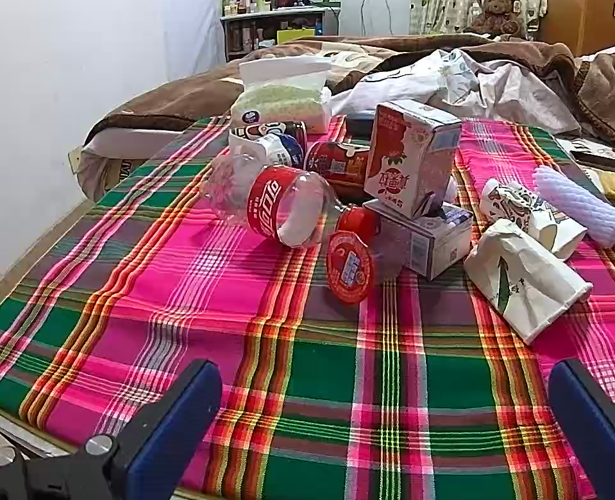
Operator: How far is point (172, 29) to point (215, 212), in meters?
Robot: 1.976 meters.
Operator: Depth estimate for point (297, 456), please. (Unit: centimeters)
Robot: 16.9 centimeters.
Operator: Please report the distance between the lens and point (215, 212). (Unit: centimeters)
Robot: 37.3 centimeters.
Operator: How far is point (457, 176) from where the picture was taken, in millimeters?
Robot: 403 millimeters.
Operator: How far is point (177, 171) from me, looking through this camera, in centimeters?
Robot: 47.3 centimeters.
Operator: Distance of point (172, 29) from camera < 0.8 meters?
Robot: No.
